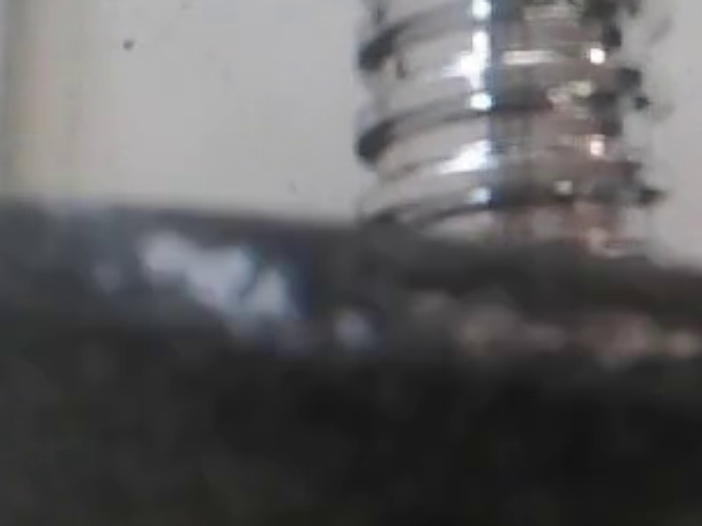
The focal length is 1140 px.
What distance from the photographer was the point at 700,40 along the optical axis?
5.38 inches

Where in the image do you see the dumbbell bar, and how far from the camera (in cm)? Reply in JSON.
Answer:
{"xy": [510, 10], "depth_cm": 8.4}

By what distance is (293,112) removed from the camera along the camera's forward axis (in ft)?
0.449

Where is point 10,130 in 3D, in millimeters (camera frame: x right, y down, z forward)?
(-40, -16, 143)

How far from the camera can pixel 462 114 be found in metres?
0.085

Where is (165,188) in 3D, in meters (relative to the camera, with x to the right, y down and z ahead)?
(-0.022, -0.009, 0.140)

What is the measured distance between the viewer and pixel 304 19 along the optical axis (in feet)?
0.452

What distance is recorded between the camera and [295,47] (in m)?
0.138

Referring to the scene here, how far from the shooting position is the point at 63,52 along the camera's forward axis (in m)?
0.143

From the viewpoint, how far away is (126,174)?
0.141 m

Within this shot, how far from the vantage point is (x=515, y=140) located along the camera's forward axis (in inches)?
3.27
